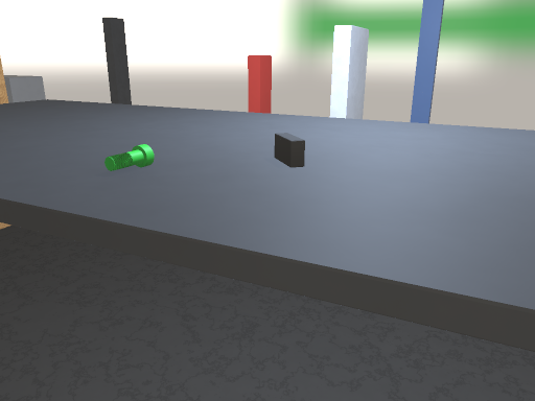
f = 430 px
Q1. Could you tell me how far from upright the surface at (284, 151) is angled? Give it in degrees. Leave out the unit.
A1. 0

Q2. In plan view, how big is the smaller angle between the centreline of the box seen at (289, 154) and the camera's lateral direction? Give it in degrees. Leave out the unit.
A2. 71

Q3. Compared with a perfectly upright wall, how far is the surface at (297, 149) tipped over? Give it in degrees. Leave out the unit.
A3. 0

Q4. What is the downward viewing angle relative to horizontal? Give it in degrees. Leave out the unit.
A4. 18

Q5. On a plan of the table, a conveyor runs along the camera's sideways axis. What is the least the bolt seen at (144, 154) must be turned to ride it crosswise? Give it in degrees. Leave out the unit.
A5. 30

